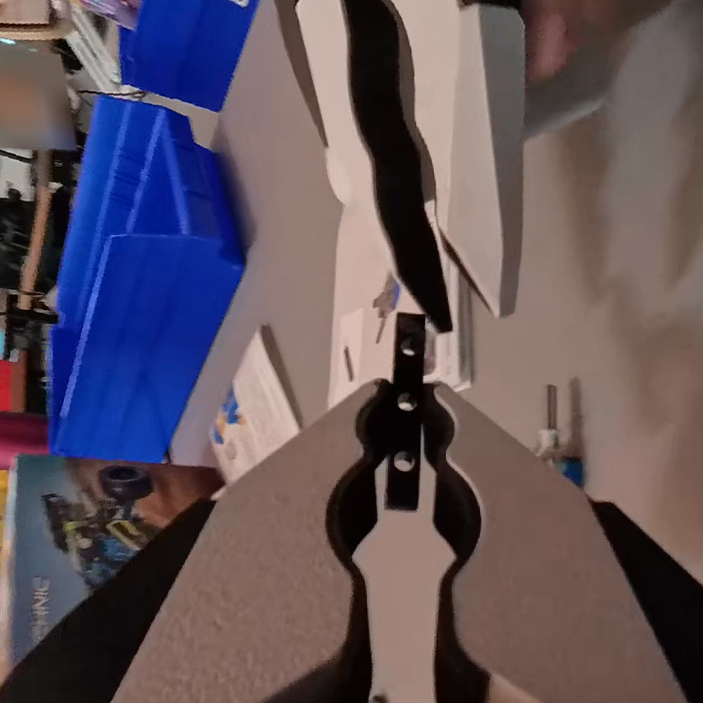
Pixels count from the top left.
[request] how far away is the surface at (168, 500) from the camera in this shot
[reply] approximately 439 mm
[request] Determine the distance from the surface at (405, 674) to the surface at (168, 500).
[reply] approximately 248 mm
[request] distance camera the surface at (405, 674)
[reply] approximately 251 mm
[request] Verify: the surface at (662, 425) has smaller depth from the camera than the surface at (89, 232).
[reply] yes
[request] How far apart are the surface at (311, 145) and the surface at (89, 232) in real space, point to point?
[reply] approximately 339 mm
